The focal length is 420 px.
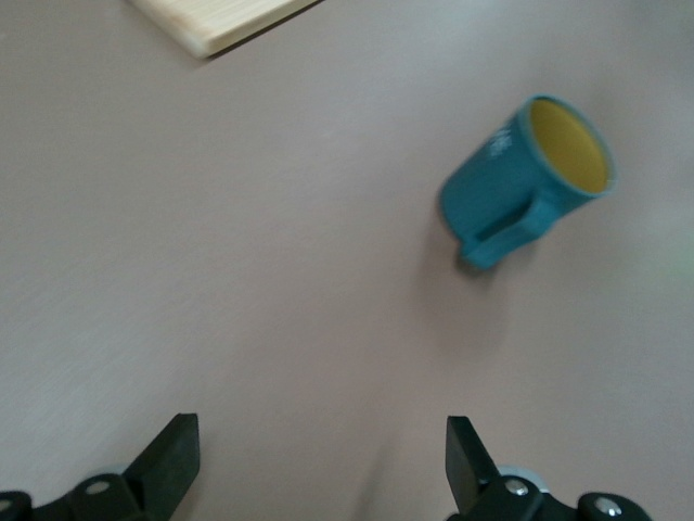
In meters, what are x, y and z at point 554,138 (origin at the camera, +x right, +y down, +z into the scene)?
(0.149, -0.092, 0.305)

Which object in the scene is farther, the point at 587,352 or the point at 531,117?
the point at 587,352

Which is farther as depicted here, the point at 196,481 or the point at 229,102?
the point at 229,102

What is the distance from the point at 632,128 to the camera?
0.571 metres

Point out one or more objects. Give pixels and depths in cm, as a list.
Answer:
- cup (527,179): 26.3 cm

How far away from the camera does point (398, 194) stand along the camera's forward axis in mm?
324

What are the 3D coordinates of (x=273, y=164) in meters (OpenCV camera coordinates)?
(-0.052, -0.068, 0.284)

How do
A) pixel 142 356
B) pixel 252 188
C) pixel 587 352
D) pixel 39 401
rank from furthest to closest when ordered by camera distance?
1. pixel 587 352
2. pixel 252 188
3. pixel 142 356
4. pixel 39 401

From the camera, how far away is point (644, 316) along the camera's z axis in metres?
0.398

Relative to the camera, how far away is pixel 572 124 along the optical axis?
11.75 inches

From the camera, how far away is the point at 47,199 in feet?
0.698

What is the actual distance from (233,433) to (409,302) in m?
0.138

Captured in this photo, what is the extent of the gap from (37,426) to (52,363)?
2.6cm

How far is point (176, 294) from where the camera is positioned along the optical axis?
0.727 feet

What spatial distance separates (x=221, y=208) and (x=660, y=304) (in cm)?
43.0

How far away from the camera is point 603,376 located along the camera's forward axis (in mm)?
340

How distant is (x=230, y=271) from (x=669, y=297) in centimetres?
44.4

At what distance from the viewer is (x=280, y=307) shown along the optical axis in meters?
0.244
